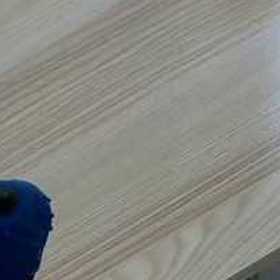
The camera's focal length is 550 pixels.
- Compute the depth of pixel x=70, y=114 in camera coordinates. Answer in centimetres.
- 34.6 centimetres
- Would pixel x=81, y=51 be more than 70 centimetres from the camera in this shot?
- no
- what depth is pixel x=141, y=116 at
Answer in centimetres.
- 32.4 centimetres
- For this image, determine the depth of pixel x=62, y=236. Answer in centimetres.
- 30.7 centimetres
